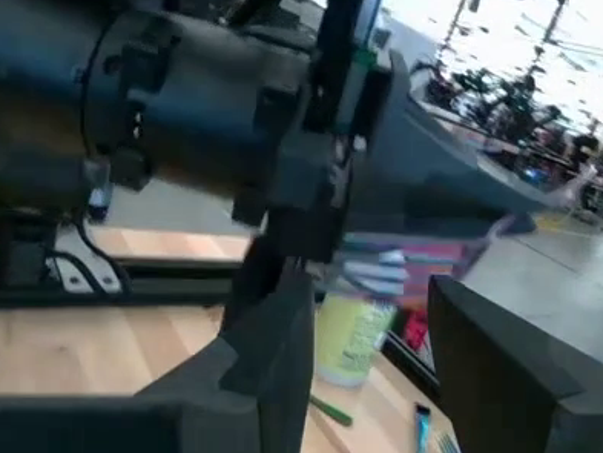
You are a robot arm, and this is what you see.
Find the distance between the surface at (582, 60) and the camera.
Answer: 410.4 cm
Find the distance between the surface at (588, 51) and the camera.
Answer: 406.1 cm
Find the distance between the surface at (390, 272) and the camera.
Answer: 18.1 cm
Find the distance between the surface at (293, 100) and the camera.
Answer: 15.3 cm
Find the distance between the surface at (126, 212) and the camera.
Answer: 258.8 cm
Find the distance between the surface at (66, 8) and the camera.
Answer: 15.7 cm
